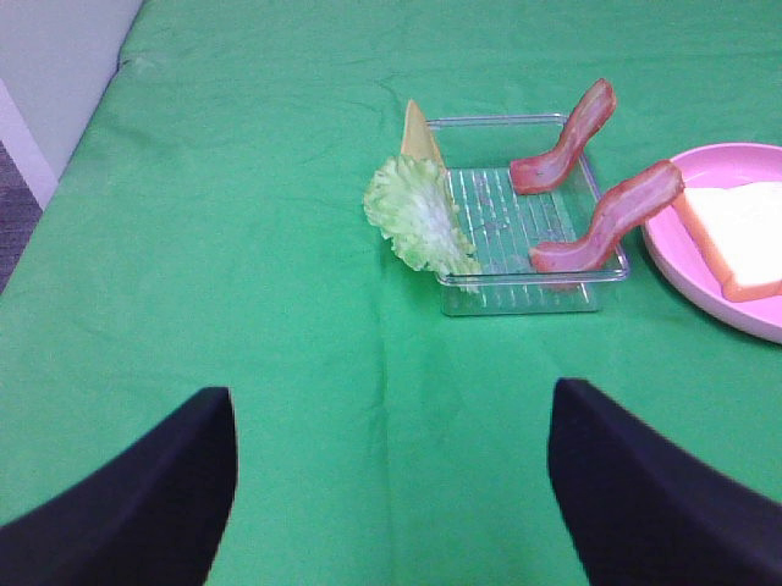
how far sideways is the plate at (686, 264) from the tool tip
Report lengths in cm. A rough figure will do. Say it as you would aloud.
Right twenty-four centimetres.

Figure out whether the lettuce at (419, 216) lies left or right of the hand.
Right.

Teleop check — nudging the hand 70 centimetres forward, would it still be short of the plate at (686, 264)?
No.

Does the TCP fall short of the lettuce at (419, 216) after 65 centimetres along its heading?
No.

